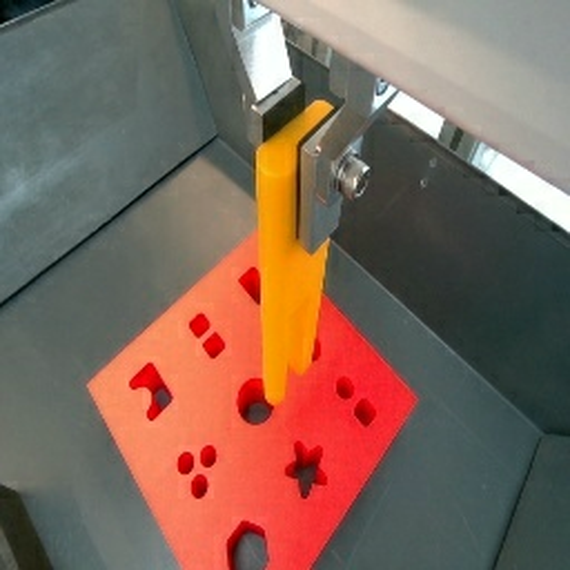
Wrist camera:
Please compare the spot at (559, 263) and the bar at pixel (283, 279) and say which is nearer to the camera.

The bar at pixel (283, 279)

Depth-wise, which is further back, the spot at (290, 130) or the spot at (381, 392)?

The spot at (381, 392)

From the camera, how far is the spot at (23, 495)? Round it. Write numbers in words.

Thirteen inches

